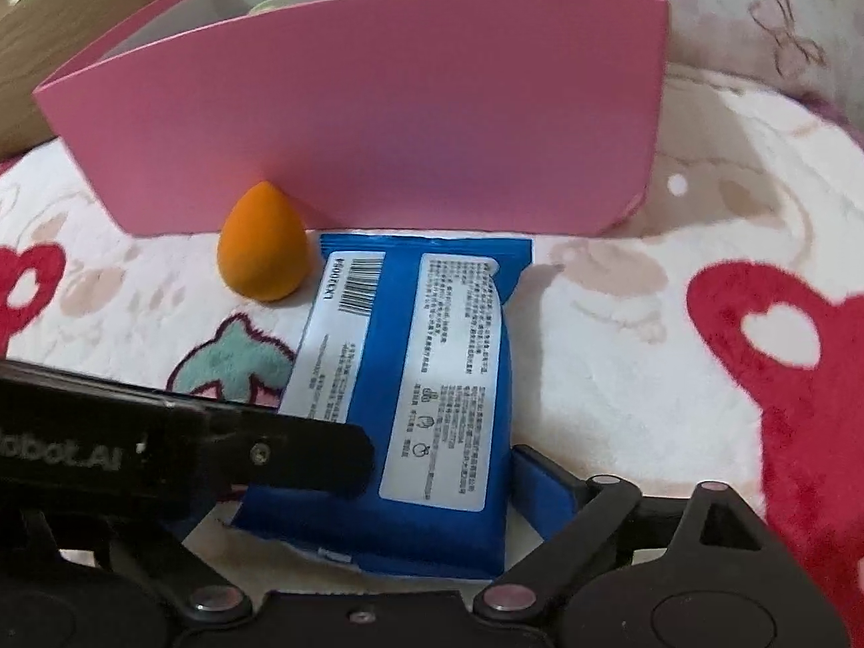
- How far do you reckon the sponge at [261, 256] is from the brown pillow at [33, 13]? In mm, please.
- 428 millimeters
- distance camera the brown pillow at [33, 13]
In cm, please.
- 33.0 centimeters
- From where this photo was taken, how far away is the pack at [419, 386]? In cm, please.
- 14.2 centimeters
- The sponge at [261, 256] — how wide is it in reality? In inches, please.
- 1.7 inches
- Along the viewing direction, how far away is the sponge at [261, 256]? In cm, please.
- 19.7 centimeters
